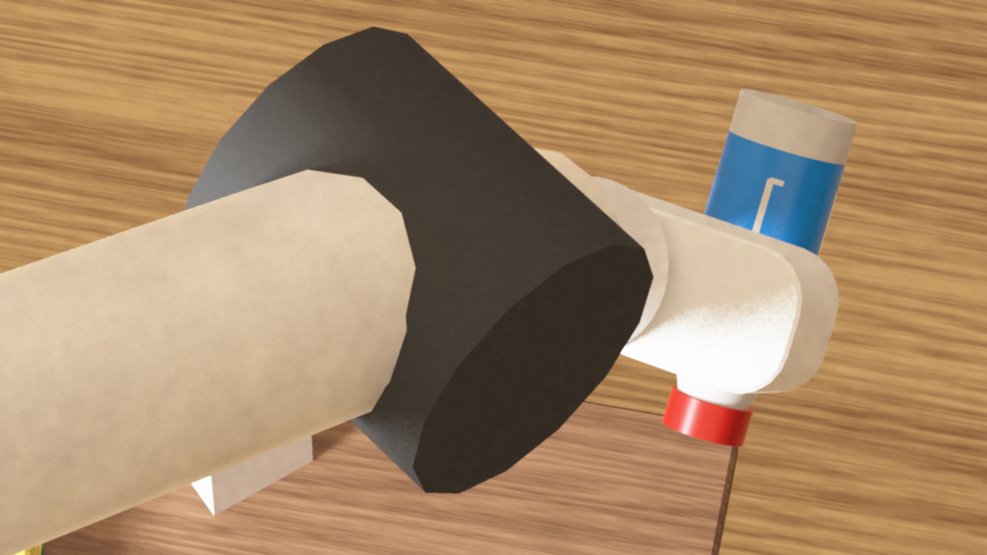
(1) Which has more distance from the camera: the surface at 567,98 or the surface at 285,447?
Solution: the surface at 567,98
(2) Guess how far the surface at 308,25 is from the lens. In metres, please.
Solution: 2.90 m
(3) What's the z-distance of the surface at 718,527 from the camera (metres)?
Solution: 1.80 m
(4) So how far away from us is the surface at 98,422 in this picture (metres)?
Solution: 1.21 m
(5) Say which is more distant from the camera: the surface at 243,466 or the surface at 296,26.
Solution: the surface at 296,26
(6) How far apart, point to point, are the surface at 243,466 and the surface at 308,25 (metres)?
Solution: 1.14 m
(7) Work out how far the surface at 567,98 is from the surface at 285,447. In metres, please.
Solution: 1.11 m
